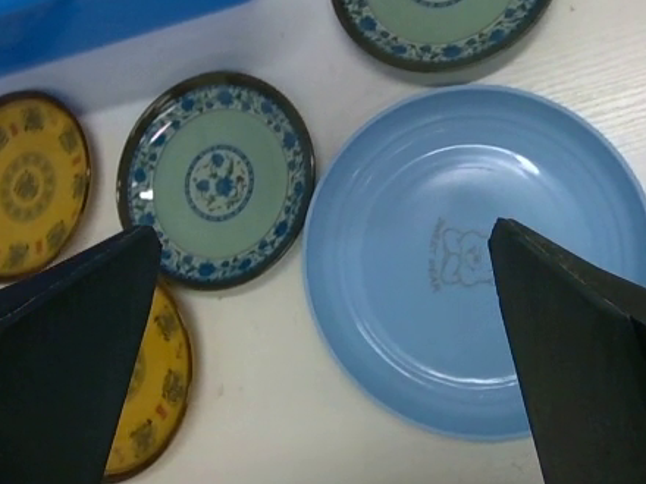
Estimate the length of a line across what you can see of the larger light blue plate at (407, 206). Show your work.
Real size ≈ 20.6 cm
Edges: (354, 381), (584, 122)
Size in the image = √((584 − 354)² + (381 − 122)²) = 346 px
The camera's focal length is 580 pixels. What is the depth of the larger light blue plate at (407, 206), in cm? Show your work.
Distance = focal length × real size / size in the image = 580 × 20.6 / 346 = 34.5 cm
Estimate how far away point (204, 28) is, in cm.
45.1
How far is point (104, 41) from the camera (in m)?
0.461
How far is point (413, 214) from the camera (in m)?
0.378
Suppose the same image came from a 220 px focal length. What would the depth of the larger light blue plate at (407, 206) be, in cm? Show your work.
Distance = focal length × real size / size in the image = 220 × 20.6 / 346 = 13.1 cm
